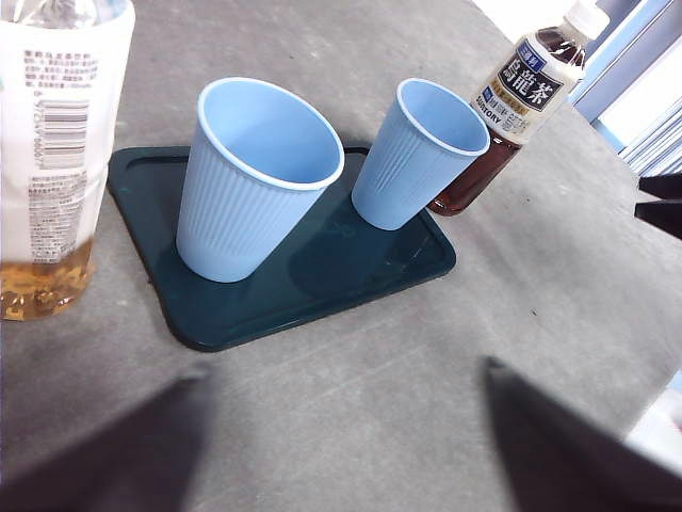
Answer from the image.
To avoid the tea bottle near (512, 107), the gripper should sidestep left.
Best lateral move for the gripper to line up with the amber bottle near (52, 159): left.
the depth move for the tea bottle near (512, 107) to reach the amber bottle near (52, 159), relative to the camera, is closer
